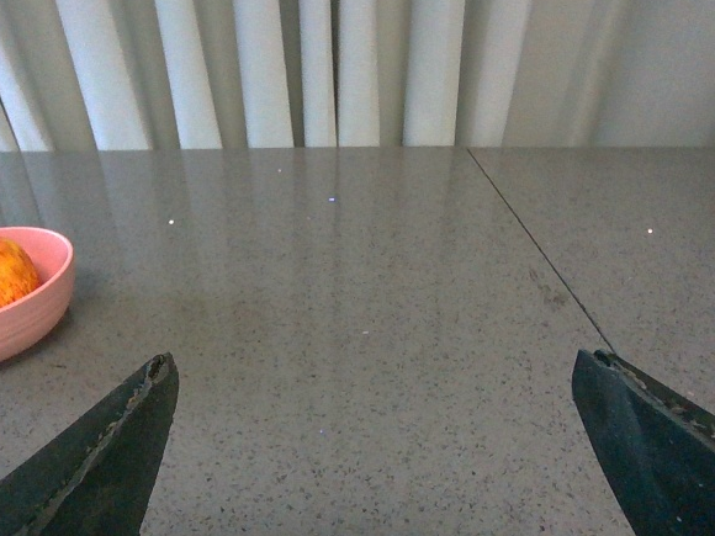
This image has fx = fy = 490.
(1) What's the spacing between the jaw tips and the bowl at x=0, y=323? A rough figure will do.
Solution: 29 centimeters.
